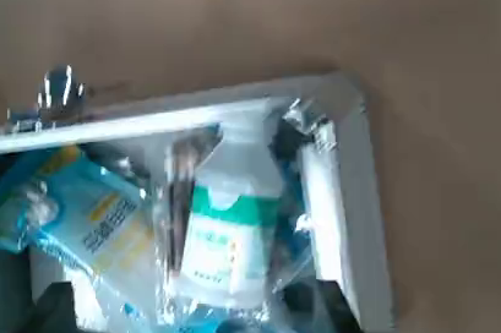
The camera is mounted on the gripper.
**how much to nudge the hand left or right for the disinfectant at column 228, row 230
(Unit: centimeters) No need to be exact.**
right by 1 centimetre

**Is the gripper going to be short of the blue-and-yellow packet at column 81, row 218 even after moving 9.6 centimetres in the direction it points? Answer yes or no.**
yes

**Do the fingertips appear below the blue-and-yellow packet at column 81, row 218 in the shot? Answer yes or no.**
yes

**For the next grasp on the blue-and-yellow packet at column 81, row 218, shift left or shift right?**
left

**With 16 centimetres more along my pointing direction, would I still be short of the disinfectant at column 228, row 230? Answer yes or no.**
no

